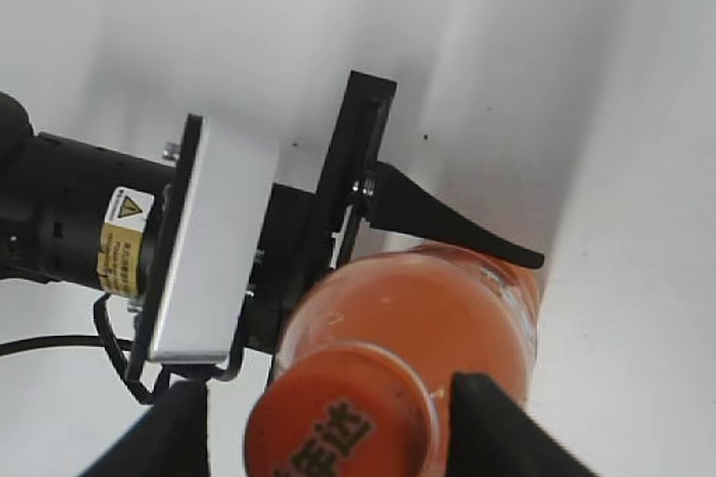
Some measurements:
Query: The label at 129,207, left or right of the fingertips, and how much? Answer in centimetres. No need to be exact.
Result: left by 8
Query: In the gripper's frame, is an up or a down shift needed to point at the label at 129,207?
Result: down
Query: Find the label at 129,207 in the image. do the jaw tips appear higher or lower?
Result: lower
